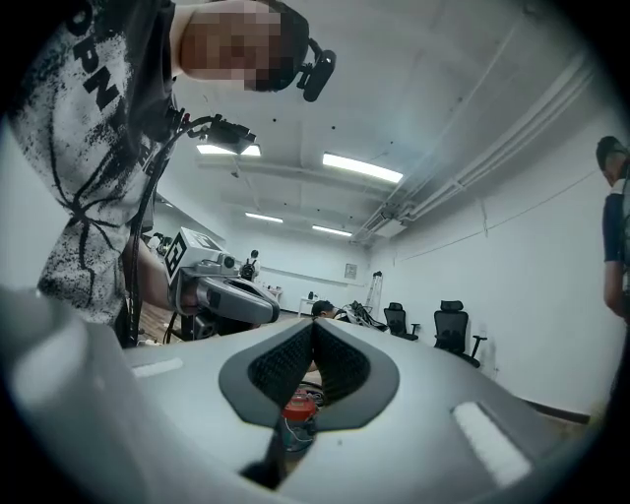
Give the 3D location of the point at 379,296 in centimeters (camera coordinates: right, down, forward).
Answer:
(221.7, 173.4, 490.7)

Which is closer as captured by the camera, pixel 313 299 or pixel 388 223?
pixel 388 223

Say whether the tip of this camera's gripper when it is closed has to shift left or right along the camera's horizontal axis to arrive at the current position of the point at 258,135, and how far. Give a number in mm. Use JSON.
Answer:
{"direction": "left", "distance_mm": 1335}

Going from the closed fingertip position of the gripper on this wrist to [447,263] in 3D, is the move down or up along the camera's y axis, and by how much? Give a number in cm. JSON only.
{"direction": "down", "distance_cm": 24.3}

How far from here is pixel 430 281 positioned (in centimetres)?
273.5

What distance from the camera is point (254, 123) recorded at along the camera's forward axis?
8.049 ft

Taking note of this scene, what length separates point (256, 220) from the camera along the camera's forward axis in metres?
6.54

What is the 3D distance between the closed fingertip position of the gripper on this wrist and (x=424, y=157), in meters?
2.80

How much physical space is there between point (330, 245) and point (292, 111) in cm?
530.1

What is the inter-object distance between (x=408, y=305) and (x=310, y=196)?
4.23 m

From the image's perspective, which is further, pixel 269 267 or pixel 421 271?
pixel 269 267

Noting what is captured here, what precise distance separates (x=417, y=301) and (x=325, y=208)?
3973mm

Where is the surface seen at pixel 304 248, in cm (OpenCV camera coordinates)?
(-58.0, 0.6, 663.4)

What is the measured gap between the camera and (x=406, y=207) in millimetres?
3161

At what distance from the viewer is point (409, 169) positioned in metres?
2.84

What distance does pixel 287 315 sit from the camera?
545.0cm

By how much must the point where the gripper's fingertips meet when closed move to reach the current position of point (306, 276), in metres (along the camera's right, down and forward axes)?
(-0.472, 1.172, 6.312)

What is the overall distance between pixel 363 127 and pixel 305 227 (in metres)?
4.57

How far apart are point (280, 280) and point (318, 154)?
5.12 meters

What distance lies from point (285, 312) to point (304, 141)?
6127 millimetres

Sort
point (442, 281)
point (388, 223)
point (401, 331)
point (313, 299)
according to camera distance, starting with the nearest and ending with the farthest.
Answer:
point (442, 281) < point (401, 331) < point (388, 223) < point (313, 299)

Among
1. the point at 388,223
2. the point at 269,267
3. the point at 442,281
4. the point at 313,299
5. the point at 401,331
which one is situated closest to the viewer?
the point at 442,281

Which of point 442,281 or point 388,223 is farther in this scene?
point 388,223

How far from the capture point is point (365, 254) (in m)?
6.81

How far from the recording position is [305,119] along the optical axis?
2.31 m

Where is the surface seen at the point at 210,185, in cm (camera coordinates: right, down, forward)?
(-382.1, -224.1, 433.7)

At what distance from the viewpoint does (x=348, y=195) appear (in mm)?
4135
